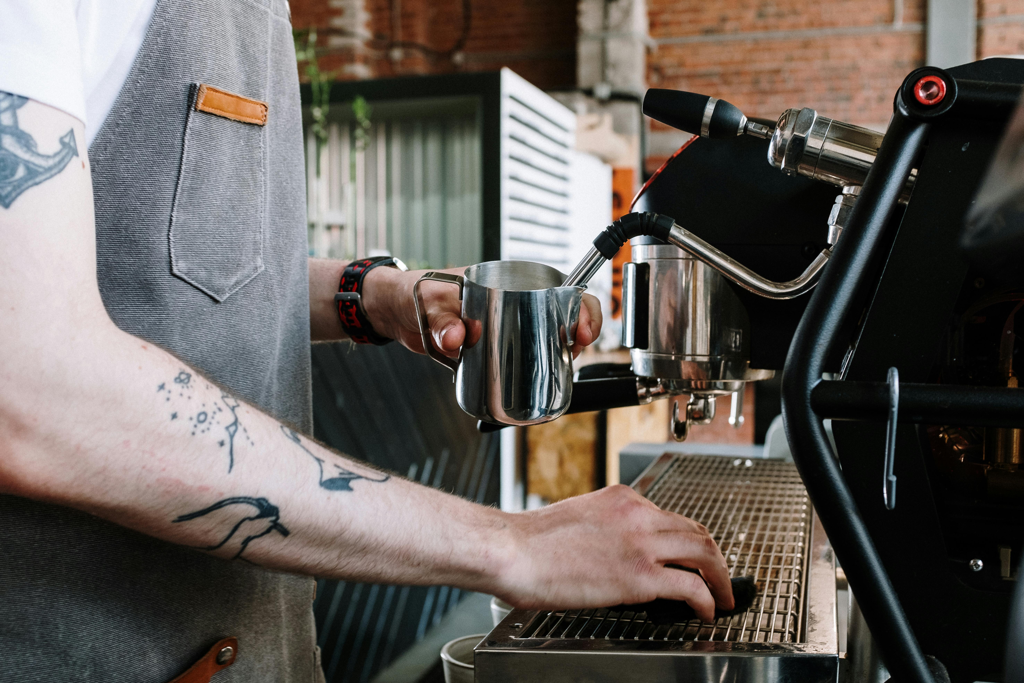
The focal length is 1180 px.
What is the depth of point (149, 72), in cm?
72.2
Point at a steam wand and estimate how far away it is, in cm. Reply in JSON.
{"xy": [689, 247], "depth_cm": 73.8}
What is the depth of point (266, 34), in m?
0.839
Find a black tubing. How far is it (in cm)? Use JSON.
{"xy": [632, 230], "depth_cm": 74.1}
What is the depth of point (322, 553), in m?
0.650
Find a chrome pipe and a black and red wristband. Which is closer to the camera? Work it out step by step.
Chrome pipe: at (746, 272), depth ≈ 73.2 cm
Black and red wristband: at (354, 299), depth ≈ 95.3 cm
Depths: 73.2 < 95.3
Closer to the camera: chrome pipe
